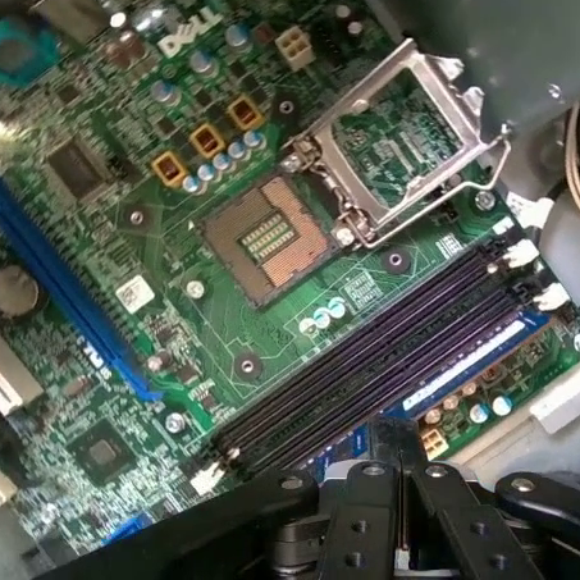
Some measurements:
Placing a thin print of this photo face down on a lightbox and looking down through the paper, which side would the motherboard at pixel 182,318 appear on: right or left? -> right
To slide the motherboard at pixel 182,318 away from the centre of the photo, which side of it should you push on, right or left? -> right
